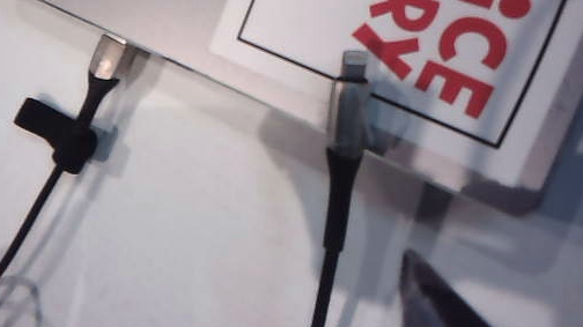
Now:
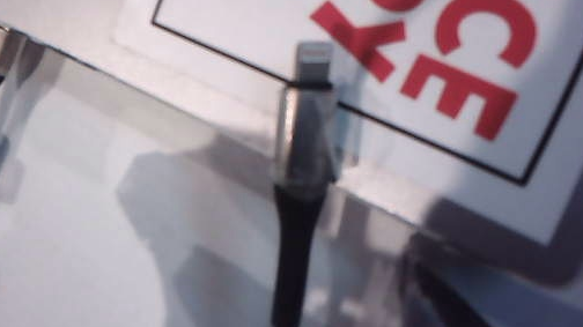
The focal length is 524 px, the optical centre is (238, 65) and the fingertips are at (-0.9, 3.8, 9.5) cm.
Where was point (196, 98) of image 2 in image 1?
[269, 92]
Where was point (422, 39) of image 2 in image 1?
[430, 50]
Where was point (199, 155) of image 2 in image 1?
[267, 138]
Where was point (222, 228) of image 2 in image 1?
[284, 192]
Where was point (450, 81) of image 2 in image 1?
[449, 79]
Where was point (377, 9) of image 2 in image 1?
[399, 30]
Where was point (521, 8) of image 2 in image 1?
[496, 30]
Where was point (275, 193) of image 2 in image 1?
[327, 154]
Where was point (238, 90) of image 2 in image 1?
[301, 86]
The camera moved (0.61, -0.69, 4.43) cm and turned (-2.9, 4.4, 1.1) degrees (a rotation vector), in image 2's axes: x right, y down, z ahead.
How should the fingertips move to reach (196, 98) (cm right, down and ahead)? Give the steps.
In image 1: (269, 92)
Lens distortion: small
With the camera's turn undone = (269, 92) rotated by (2.9, -4.4, -1.1) degrees = (229, 65)
Shift in x = 229 - 196 = 33 px
Pixels from centre = 229 - 238 = -9 px
Depth = (focal length · move right - pixels from centre · move ahead) / shift = (524 · 0.61 - (-9) · 4.43) / 33 = (319.64 - (-39.87)) / 33 = 359.51 / 33 = 10.9 cm
Right of the camera = (x - centre x) · depth / focal length = (196 - 238) · 10.9 / 524 = -0.9 cm
Down from the camera = (y - centre y) · depth / focal length = (98 - 65) · 10.9 / 524 = 0.7 cm
From the fingertips = (right, down, depth) - fingertips = (-0.9, 0.7, 10.9) - (-0.9, 3.8, 9.5) = (0.0, -3.1, 1.4) cm
Between the fingers? no
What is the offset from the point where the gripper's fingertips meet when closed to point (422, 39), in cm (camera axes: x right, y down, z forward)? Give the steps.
In image 1: (430, 50)
Lens distortion: small
With the camera's turn undone = (430, 50) rotated by (2.9, -4.4, -1.1) degrees = (385, 21)
Shift in x = 385 - 422 = -37 px
Pixels from centre = 385 - 238 = 147 px
Depth = (focal length · move right - pixels from centre · move ahead) / shift = (524 · 0.61 - 147 · 4.43) / (-37) = (319.64 - 651.21) / (-37) = -331.57 / (-37) = 9.0 cm
Right of the camera = (x - centre x) · depth / focal length = (422 - 238) · 9.0 / 524 = 3.2 cm
Down from the camera = (y - centre y) · depth / focal length = (39 - 65) · 9.0 / 524 = -0.4 cm
From the fingertips = (right, down, depth) - fingertips = (3.2, -0.4, 9.0) - (-0.9, 3.8, 9.5) = (4.1, -4.2, -0.5) cm
Between the fingers? no
